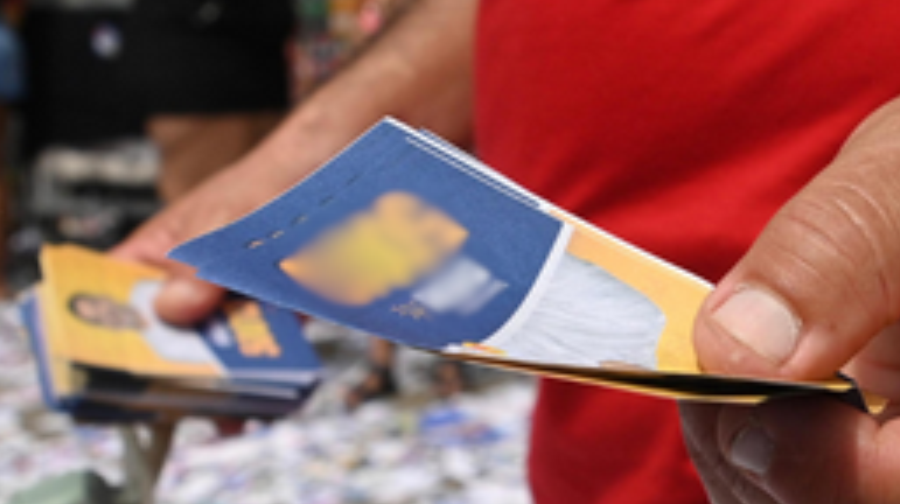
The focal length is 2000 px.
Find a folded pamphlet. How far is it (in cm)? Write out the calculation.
Pixel: (474, 274)
Edges: (173, 253), (852, 386)
Size in pixels = sqrt((852 - 173)**2 + (386 - 253)**2) = 692 px
Physical size ~ 12.8 cm
Distance from the camera = focal length * physical size / size in pixels = 2000 * 12.8 / 692 = 37.0 cm
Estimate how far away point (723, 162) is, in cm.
49.3
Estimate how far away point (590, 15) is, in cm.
50.9
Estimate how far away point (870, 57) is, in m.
0.476
